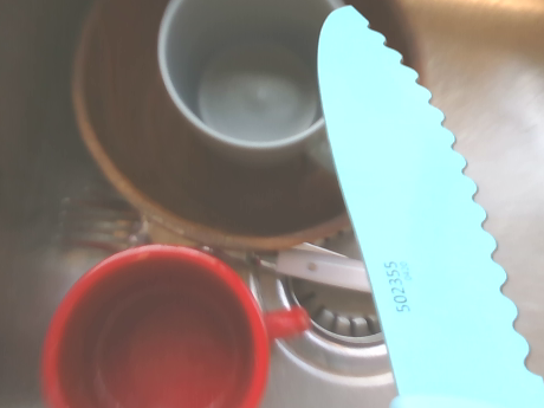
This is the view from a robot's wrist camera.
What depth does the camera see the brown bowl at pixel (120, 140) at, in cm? 36.0 centimeters.
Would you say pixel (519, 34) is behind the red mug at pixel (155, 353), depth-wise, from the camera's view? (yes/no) Yes.
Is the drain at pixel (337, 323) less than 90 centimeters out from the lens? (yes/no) Yes.
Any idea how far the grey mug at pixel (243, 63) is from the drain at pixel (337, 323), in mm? 149 millimeters.
